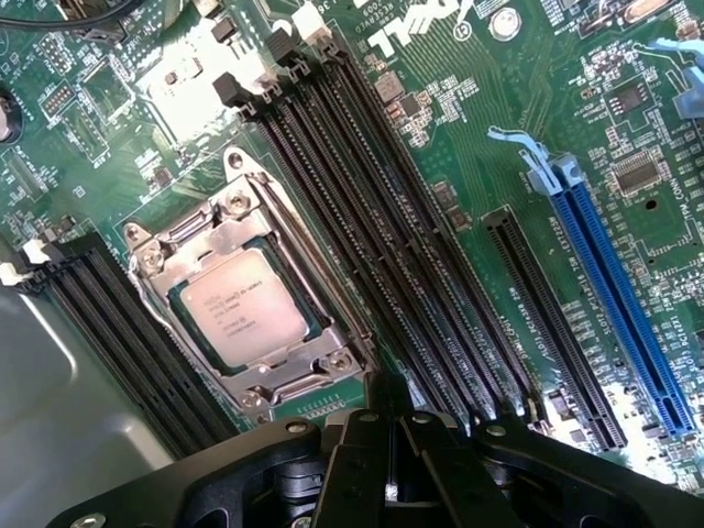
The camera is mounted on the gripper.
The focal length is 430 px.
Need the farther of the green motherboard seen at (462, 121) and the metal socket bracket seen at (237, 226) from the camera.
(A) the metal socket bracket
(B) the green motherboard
(A)
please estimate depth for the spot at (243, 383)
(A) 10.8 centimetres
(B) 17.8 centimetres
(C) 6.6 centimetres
(B)
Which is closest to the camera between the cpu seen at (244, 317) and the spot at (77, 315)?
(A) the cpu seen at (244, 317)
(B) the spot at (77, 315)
(A)
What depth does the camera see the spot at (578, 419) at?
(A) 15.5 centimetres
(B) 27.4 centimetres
(A)
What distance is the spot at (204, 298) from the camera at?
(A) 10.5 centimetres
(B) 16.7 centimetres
(B)
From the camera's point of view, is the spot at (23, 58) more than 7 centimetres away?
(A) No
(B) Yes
(B)
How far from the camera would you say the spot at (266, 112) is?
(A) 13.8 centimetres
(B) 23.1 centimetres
(A)
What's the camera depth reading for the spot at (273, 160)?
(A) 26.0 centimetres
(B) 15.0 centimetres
(B)
